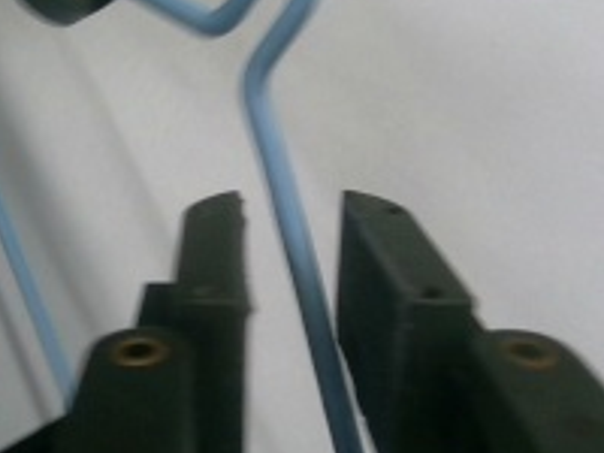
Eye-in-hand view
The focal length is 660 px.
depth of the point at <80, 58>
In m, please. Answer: 0.296 m.
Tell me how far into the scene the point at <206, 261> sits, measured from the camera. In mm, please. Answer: 86 mm.
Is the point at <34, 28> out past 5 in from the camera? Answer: Yes.
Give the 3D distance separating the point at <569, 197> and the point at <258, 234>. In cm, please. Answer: 12.5 cm.
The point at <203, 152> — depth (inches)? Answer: 10.9 in.
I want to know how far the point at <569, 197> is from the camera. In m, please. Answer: 0.275 m.
